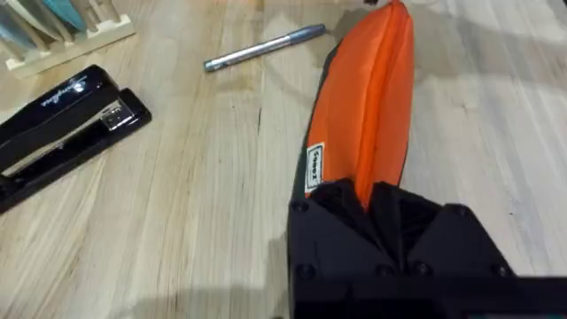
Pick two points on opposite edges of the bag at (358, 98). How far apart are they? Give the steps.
Actual size ≈ 7.1 cm
Opposite edges: (320, 90), (410, 109)
Size in pixels = √((410 − 320)² + (109 − 90)²) = 92 px
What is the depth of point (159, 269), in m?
0.25
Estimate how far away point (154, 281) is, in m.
0.25
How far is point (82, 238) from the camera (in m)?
0.26
